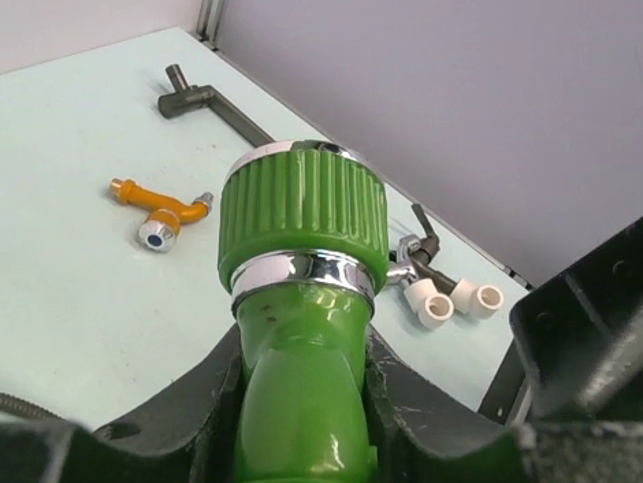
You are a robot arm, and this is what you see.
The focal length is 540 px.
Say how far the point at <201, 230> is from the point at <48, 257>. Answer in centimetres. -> ~16 cm
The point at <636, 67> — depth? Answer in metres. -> The camera is 0.64 m from the point at <636, 67>.
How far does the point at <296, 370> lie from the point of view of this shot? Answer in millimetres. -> About 90 mm.
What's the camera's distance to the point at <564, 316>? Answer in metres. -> Somewhere near 0.17 m.
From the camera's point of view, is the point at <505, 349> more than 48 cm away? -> yes
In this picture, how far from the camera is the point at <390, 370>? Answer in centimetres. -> The camera is 10 cm from the point at <390, 370>.
